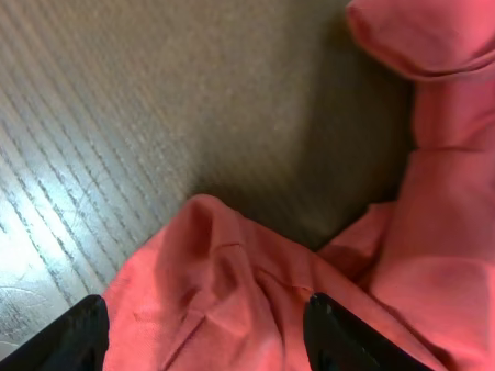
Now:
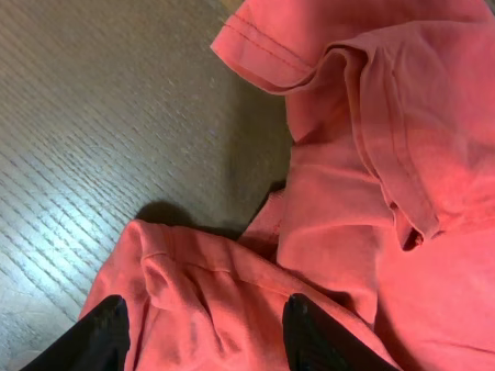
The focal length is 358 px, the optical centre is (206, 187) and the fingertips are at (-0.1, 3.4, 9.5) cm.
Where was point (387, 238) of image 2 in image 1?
out of view
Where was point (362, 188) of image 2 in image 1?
out of view
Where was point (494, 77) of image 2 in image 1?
out of view
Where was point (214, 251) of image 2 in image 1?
[293, 261]
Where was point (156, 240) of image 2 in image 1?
[232, 229]
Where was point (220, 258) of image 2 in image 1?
[300, 271]
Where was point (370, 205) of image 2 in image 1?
out of view
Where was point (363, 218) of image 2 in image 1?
[493, 261]
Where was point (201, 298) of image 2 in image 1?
[276, 318]
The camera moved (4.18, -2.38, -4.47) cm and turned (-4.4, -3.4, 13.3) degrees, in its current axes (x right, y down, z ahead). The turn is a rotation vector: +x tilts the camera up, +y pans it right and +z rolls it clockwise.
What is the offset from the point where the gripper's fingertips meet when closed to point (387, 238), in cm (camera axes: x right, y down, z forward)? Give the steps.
Same point in image 1: out of view, so can't triangulate
Depth by eye ≈ 18.1 cm
Right of the camera = (x - centre x) * depth / focal length = (387 - 206) * 18.1 / 358 = 9.2 cm
Down from the camera = (y - centre y) * depth / focal length = (238 - 187) * 18.1 / 358 = 2.6 cm
From the fingertips = (right, down, depth) - fingertips = (9.2, 2.6, 18.1) - (-0.1, 3.4, 9.5) = (9.3, -0.8, 8.6) cm
Between the fingers? no
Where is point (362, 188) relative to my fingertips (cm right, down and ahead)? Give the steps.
Same point in image 1: out of view, so can't triangulate
Depth by eye ≈ 16.7 cm
Right of the camera = (x - centre x) * depth / focal length = (362 - 206) * 16.7 / 358 = 7.3 cm
Down from the camera = (y - centre y) * depth / focal length = (188 - 187) * 16.7 / 358 = 0.0 cm
From the fingertips = (right, down, depth) - fingertips = (7.3, 0.0, 16.7) - (-0.1, 3.4, 9.5) = (7.4, -3.4, 7.2) cm
Between the fingers? no
